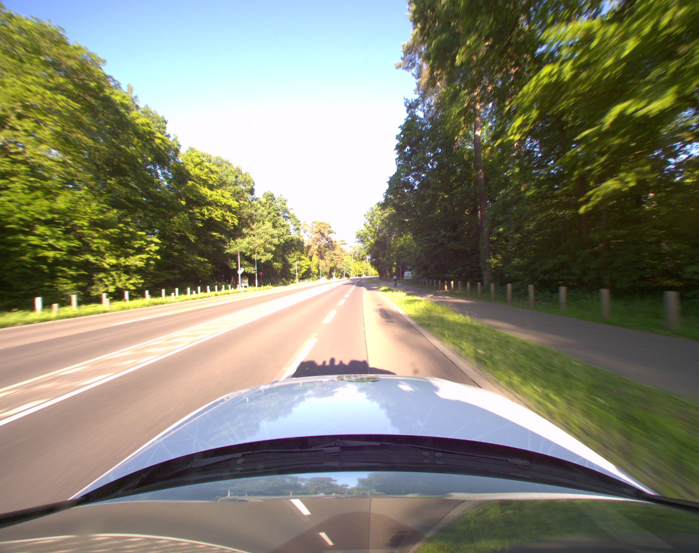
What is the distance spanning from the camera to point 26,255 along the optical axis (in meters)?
14.3

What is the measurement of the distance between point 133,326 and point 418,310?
10.2m

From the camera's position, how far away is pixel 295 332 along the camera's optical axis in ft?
23.9

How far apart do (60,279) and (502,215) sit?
26173mm

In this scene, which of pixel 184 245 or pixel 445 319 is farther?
pixel 184 245

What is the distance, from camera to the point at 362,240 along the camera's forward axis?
258ft

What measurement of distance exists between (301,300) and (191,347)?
1131 centimetres

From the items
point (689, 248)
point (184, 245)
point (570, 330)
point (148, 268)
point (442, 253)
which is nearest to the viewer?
point (570, 330)

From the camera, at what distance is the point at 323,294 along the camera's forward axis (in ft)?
73.5

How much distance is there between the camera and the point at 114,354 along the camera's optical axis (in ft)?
18.0

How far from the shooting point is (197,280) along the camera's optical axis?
35680 mm

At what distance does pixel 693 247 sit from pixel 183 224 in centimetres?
3196

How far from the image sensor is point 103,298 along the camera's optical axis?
1593 cm

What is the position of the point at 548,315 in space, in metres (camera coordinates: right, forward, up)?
(6.34, 8.57, -1.32)

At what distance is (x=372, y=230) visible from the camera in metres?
72.6

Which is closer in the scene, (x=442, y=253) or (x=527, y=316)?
(x=527, y=316)

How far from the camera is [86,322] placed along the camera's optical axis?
374 inches

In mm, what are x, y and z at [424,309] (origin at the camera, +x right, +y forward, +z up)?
(2903, 10815, -1403)

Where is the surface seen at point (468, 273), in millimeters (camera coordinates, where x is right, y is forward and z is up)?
(9696, 22166, 144)

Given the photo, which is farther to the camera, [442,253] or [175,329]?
[442,253]

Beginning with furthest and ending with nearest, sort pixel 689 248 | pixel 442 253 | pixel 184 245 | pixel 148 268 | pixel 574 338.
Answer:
1. pixel 184 245
2. pixel 442 253
3. pixel 148 268
4. pixel 689 248
5. pixel 574 338

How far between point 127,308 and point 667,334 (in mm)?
20464

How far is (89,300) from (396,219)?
23.4m
